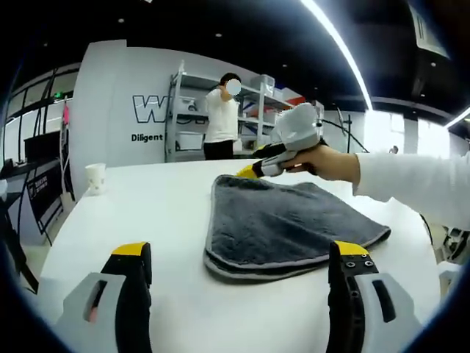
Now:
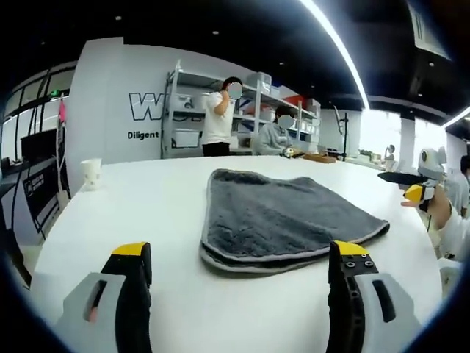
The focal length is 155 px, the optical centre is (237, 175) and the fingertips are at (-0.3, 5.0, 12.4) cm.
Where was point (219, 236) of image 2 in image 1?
[222, 243]
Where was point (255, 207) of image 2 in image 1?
[257, 213]
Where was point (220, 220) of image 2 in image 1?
[223, 228]
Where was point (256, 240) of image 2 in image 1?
[258, 248]
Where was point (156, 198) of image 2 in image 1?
[160, 204]
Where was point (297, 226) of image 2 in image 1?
[298, 234]
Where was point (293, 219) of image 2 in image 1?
[295, 226]
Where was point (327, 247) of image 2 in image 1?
[327, 253]
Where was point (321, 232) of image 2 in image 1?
[322, 239]
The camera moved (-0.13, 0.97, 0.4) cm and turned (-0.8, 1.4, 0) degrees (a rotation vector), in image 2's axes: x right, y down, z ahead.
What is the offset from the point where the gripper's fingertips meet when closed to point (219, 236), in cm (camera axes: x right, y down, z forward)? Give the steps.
Match in image 1: (222, 243)
Lens distortion: small
With the camera's turn undone = (222, 243) rotated by (0.8, -1.4, 0) degrees = (218, 241)
Parallax in y = 241 − 236 = 5 px, too small to triangulate
Depth by eye ≈ 19.0 cm
Right of the camera ≈ -2.3 cm
Down from the camera ≈ 7.8 cm
Offset = (right, down, depth) − fingertips = (-2.3, 7.8, 19.0) − (-0.3, 5.0, 12.4) = (-2.0, 2.8, 6.6) cm
Between the fingers? no
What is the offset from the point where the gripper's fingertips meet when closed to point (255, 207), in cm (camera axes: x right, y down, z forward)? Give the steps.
Match in image 1: (257, 213)
Lens distortion: small
With the camera's turn undone = (257, 213) rotated by (0.8, -1.4, 0) degrees = (253, 211)
Parallax in y = 211 − 207 = 4 px, too small to triangulate
Depth by eye ≈ 28.7 cm
Right of the camera = (x − centre x) × depth ÷ focal length = (255 − 237) × 28.7 ÷ 155 = 3.3 cm
Down from the camera = (y − centre y) × depth ÷ focal length = (207 − 175) × 28.7 ÷ 155 = 5.9 cm
Offset = (right, down, depth) − fingertips = (3.3, 5.9, 28.7) − (-0.3, 5.0, 12.4) = (3.6, 0.9, 16.3) cm
Between the fingers? no
